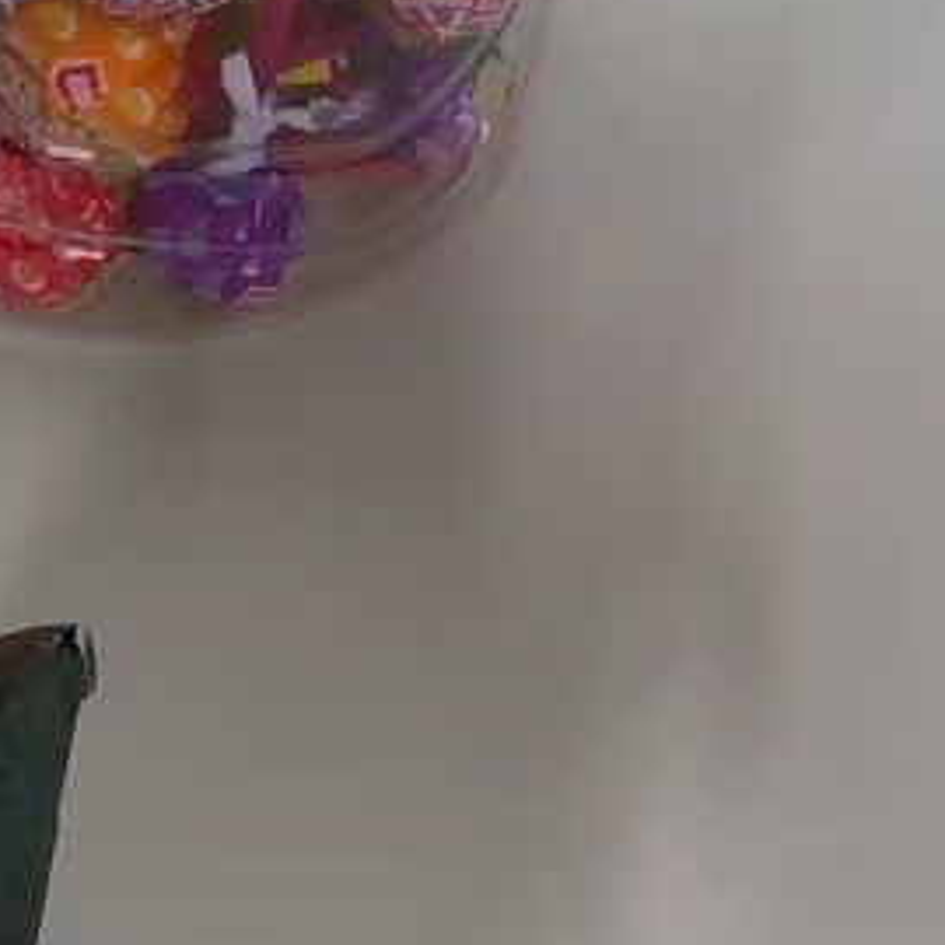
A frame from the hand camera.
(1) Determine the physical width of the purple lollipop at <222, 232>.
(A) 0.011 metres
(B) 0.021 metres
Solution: (B) 0.021 metres
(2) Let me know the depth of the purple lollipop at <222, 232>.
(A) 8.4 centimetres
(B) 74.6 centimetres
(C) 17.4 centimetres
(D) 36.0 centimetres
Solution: (C) 17.4 centimetres
